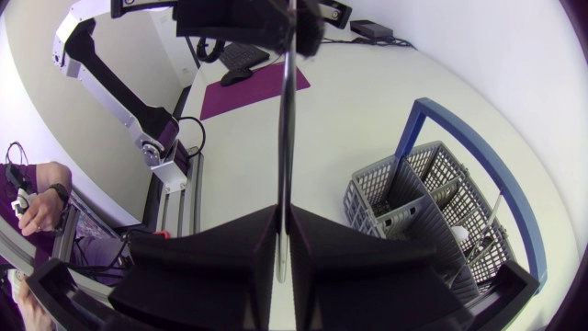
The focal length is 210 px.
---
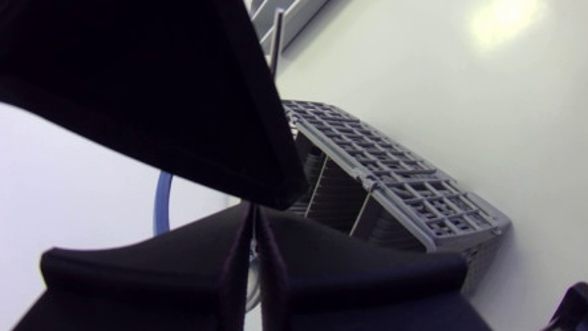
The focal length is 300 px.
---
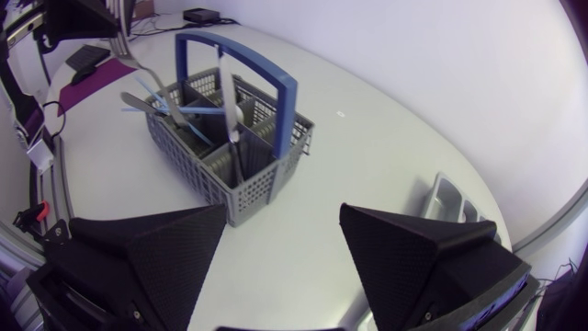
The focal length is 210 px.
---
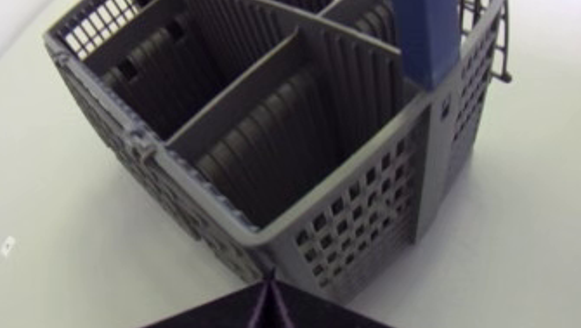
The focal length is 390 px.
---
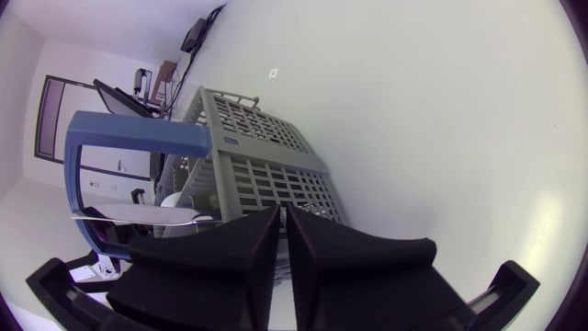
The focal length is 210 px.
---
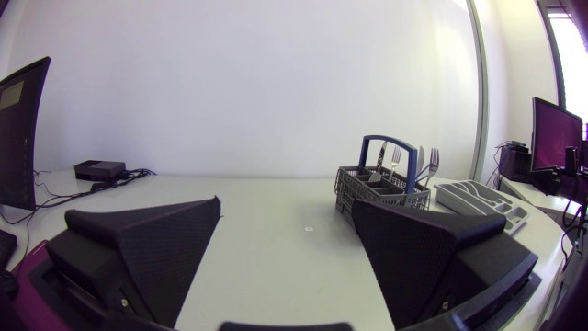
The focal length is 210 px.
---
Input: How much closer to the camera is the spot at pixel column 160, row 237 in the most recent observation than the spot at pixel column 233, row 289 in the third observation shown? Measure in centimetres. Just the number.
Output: 17.5
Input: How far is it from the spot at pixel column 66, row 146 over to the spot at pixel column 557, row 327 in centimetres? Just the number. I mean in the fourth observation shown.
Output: 39.9
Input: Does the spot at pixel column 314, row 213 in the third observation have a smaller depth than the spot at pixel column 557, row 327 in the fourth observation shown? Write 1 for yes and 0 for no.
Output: 0
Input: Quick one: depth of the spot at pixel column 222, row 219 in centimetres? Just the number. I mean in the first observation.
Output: 35.7
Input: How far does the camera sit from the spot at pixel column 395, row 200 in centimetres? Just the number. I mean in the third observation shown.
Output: 36.4
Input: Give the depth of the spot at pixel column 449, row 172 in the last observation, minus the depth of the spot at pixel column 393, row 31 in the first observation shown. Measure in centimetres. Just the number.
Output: 17.2
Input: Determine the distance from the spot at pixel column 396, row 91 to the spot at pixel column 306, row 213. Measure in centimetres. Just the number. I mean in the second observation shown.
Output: 16.3
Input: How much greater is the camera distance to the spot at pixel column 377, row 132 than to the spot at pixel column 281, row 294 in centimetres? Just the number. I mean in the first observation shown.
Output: 17.4
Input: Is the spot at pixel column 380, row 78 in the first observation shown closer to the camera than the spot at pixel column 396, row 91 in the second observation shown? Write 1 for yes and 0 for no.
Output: 0
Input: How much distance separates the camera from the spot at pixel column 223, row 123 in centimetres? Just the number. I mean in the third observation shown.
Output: 27.7
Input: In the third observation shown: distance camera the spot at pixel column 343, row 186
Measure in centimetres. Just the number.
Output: 36.8
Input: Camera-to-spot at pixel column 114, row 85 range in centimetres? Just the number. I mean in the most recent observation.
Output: 65.2
